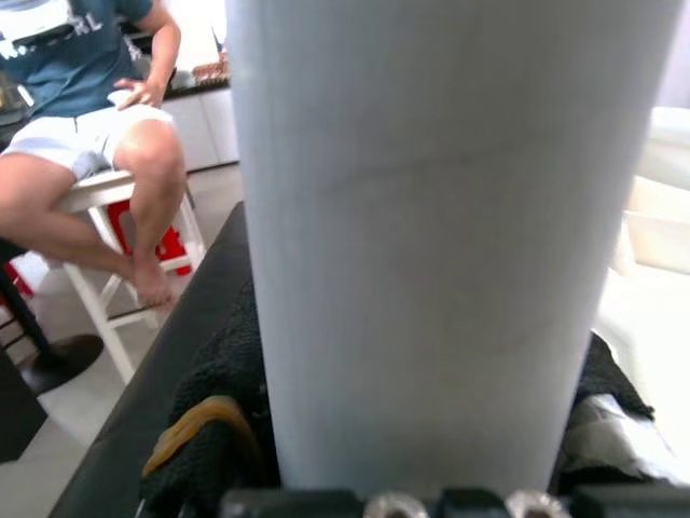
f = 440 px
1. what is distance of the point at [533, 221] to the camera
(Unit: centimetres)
About 5.4 centimetres.
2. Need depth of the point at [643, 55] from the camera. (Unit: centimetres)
Estimated at 4.8 centimetres.
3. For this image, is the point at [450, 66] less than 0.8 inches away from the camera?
No.
